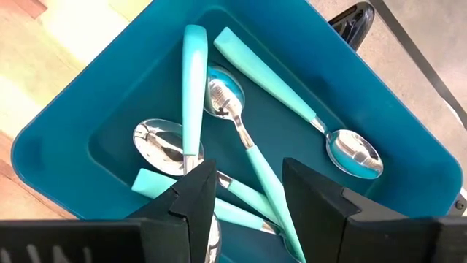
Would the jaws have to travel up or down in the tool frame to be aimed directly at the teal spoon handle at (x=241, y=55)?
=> Up.
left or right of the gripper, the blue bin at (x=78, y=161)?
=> Left.
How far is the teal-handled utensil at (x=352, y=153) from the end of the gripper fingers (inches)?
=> 6in.
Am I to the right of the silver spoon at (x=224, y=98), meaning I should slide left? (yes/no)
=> Yes.
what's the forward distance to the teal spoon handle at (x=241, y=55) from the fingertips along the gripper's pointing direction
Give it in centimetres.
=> 11cm.
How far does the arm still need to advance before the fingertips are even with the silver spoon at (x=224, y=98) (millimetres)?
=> 96mm.
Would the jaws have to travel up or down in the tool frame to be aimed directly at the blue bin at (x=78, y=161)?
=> Down.
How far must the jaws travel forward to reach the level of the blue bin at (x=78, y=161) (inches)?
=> 2in.
